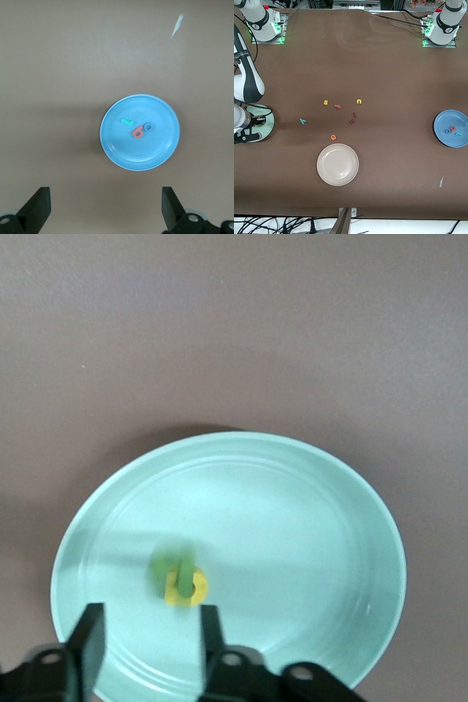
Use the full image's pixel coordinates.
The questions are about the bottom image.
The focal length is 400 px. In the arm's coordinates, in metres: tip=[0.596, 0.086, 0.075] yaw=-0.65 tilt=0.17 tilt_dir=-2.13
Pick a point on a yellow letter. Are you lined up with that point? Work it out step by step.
Yellow letter: pixel (200, 586)
Where the gripper would land: (157, 549)
Offset right in the image ≈ 0.024 m
Offset up in the image ≈ -0.020 m
Image right, in the arm's axes = (cos(yaw), sin(yaw)) = (cos(-0.65), sin(-0.65)) = (0.796, -0.605)
Image up, in the arm's axes = (-sin(yaw), cos(yaw)) = (0.605, 0.796)
Move = offset right × image right + offset up × image up = 0.024 × (0.796, -0.605) + (-0.020) × (0.605, 0.796) = (0.007, -0.030) m
Goal = tip + move = (0.596, 0.086) + (0.007, -0.030) = (0.603, 0.056) m
Distance to move = √(0.007² + (-0.030)²) = 0.031 m
Lined up (within 0.02 m)? 0.031 ≥ 0.02, so no
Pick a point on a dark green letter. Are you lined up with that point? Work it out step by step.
Dark green letter: pixel (165, 570)
Where the gripper would land: (157, 549)
Offset right in the image ≈ 0.004 m
Offset up in the image ≈ -0.014 m
Image right, in the arm's axes = (cos(yaw), sin(yaw)) = (cos(-0.65), sin(-0.65)) = (0.796, -0.605)
Image up, in the arm's axes = (-sin(yaw), cos(yaw)) = (0.605, 0.796)
Move = offset right × image right + offset up × image up = 0.004 × (0.796, -0.605) + (-0.014) × (0.605, 0.796) = (-0.005, -0.014) m
Goal = tip + move = (0.596, 0.086) + (-0.005, -0.014) = (0.591, 0.072) m
Distance to move = √((-0.005)² + (-0.014)²) = 0.015 m
Lined up (within 0.02 m)? 0.015 < 0.02, so yes
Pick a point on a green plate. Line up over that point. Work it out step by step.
Green plate: pixel (311, 533)
Where the gripper would land: (157, 549)
Offset right in the image ≈ 0.090 m
Offset up in the image ≈ 0.008 m
Image right, in the arm's axes = (cos(yaw), sin(yaw)) = (cos(-0.65), sin(-0.65)) = (0.796, -0.605)
Image up, in the arm's axes = (-sin(yaw), cos(yaw)) = (0.605, 0.796)
Move = offset right × image right + offset up × image up = 0.090 × (0.796, -0.605) + 0.008 × (0.605, 0.796) = (0.076, -0.048) m
Goal = tip + move = (0.596, 0.086) + (0.076, -0.048) = (0.672, 0.038) m
Distance to move = √(0.076² + (-0.048)²) = 0.090 m
Already lined up (within 0.02 m)? 0.090 ≥ 0.02, so no
